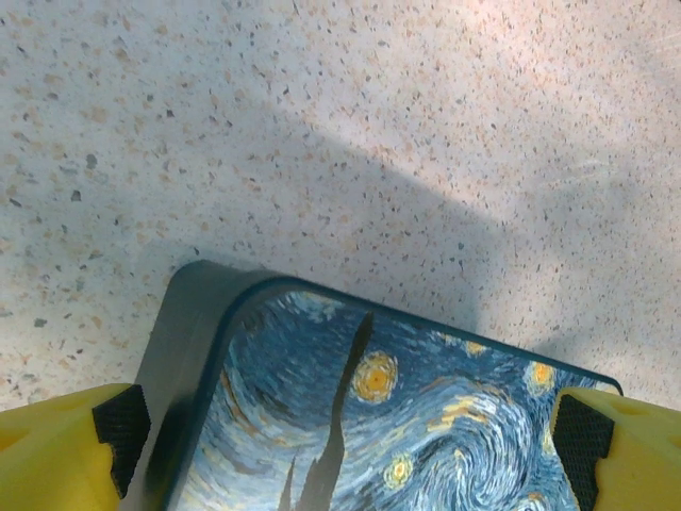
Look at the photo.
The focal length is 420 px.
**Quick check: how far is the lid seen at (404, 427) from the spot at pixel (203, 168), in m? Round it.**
0.11 m

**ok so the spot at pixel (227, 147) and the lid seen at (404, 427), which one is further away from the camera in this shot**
the spot at pixel (227, 147)

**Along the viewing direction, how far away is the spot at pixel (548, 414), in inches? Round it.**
5 in

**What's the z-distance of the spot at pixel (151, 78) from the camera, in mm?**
137 mm

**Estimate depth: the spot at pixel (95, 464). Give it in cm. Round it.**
8 cm

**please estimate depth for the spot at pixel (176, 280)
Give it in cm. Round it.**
14 cm

